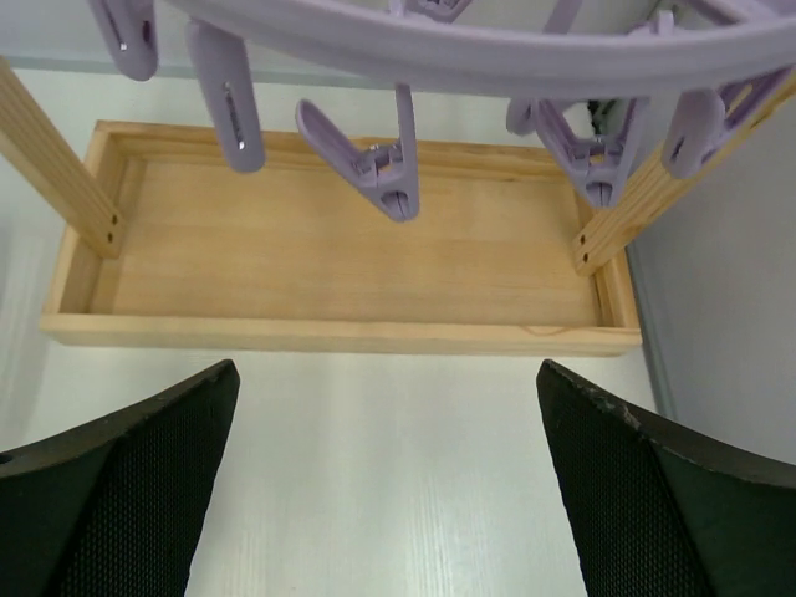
**Question:** Going 63 mm along the direction the fingers point: short of the clip at x=126, y=21 still? Return a boolean.
**Answer:** True

**Question:** You're trying to reach the clip at x=126, y=21. Move left or right?
**Answer:** Left

